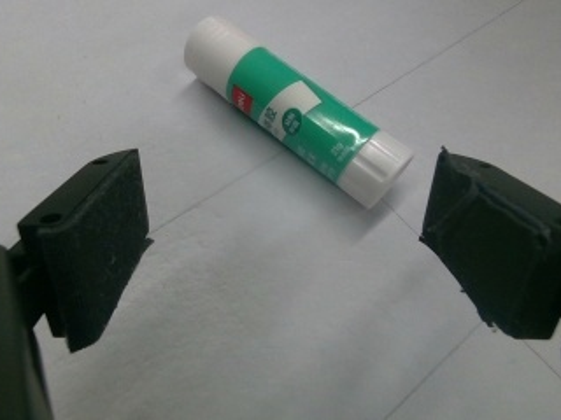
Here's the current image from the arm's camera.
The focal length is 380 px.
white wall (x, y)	not in the image
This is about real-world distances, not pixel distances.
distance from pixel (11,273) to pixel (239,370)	7.4 cm
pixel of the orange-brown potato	can't see any orange-brown potato
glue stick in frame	yes
